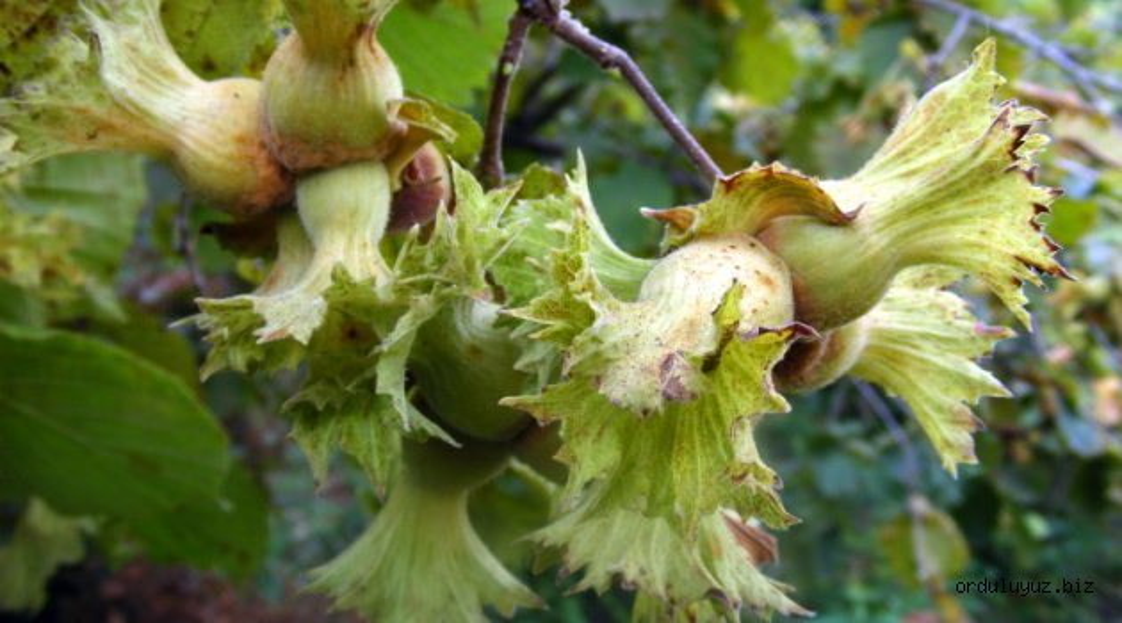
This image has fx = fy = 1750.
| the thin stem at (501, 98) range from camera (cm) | 23.8 |
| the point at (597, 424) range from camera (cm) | 18.9 |
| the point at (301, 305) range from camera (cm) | 20.5 |
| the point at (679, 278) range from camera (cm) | 19.7 |
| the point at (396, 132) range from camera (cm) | 21.8 |
